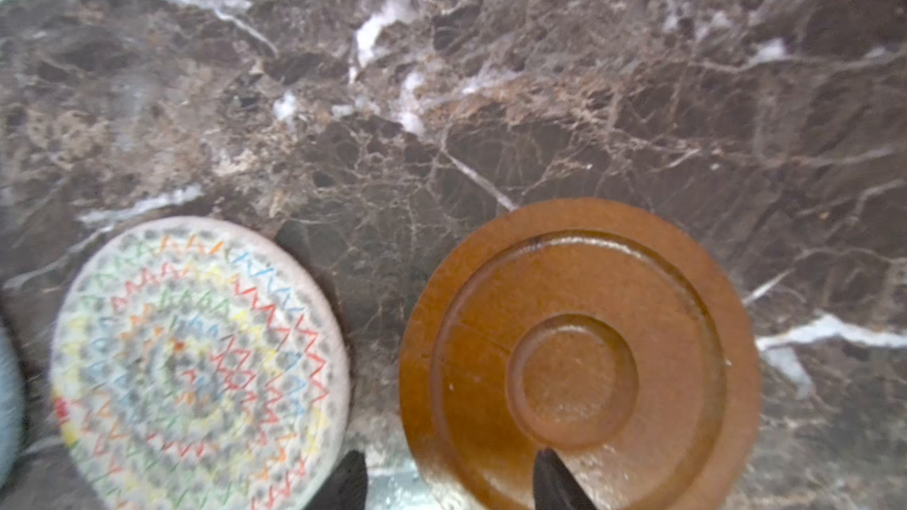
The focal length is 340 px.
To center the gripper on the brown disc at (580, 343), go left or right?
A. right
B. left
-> A.
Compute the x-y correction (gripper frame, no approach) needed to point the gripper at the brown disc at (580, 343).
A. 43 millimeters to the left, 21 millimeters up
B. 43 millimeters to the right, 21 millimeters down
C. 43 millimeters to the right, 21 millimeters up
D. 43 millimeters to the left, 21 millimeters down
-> C.
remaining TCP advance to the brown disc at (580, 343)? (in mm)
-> 24 millimeters
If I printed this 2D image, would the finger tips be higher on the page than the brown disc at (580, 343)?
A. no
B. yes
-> A.
